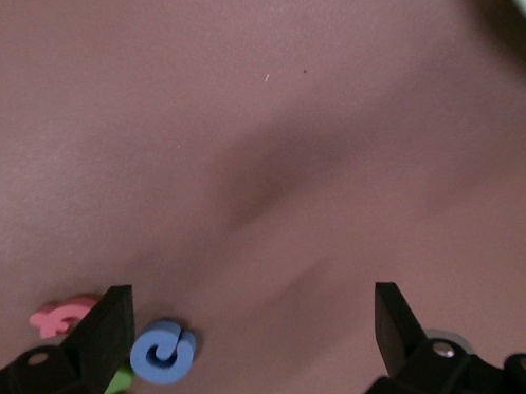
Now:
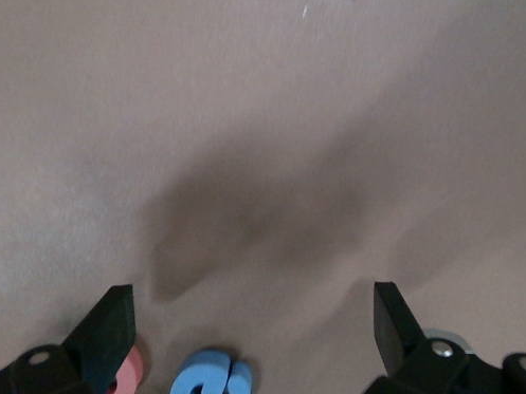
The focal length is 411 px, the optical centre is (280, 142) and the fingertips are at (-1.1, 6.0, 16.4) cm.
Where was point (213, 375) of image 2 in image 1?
[166, 339]
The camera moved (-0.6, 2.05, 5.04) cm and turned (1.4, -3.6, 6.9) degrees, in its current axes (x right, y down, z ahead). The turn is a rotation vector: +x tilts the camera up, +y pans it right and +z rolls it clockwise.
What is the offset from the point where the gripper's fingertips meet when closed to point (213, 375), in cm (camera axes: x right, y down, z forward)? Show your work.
In image 1: (166, 339)
Lens distortion: small, but the point shifts too little to triangulate reliably
Estimated depth: about 15.8 cm
Right of the camera = (x - centre x) * depth / focal length = (213 - 280) * 15.8 / 411 = -2.6 cm
Down from the camera = (y - centre y) * depth / focal length = (375 - 142) * 15.8 / 411 = 9.0 cm
Offset = (right, down, depth) - fingertips = (-2.6, 9.0, 15.8) - (-1.1, 6.0, 16.4) = (-1.5, 3.0, -0.6) cm
Between the fingers? no
